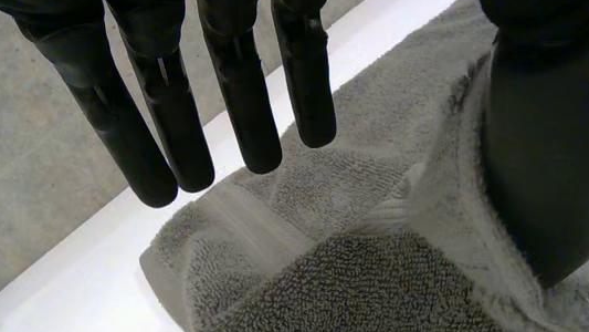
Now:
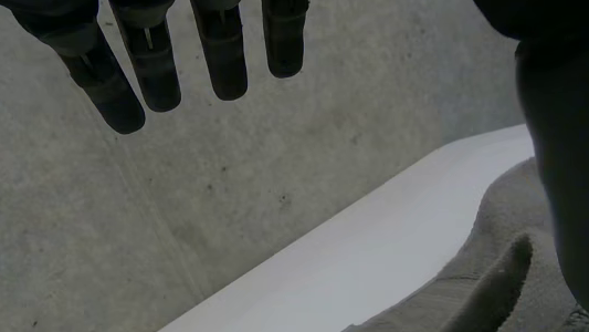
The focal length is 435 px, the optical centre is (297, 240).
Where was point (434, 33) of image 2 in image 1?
out of view
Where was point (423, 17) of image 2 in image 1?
out of view
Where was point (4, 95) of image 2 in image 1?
out of view
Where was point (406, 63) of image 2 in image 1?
out of view
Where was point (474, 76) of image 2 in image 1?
out of view
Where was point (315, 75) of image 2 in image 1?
out of view
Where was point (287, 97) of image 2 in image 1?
out of view
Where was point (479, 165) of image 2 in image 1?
out of view
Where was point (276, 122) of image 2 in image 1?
out of view
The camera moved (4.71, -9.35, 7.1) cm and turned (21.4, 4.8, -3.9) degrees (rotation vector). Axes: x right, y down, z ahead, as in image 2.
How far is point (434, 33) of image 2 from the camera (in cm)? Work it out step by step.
Match in image 1: out of view, so can't triangulate
Depth ≈ 97.5 cm
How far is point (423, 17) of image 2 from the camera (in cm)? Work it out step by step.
Match in image 1: out of view, so can't triangulate
Depth ≈ 95.6 cm
